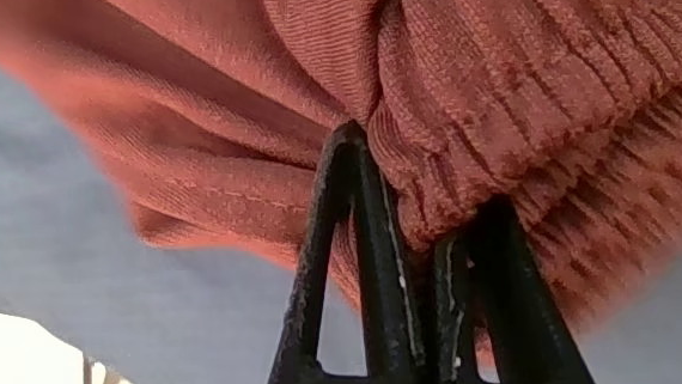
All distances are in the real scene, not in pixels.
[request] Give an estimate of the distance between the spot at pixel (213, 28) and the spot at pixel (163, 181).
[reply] about 4.1 centimeters
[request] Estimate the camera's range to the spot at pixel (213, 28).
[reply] about 16.4 centimeters
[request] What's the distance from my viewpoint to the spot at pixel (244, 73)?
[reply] about 16.1 centimeters
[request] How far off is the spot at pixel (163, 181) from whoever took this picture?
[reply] about 18.5 centimeters
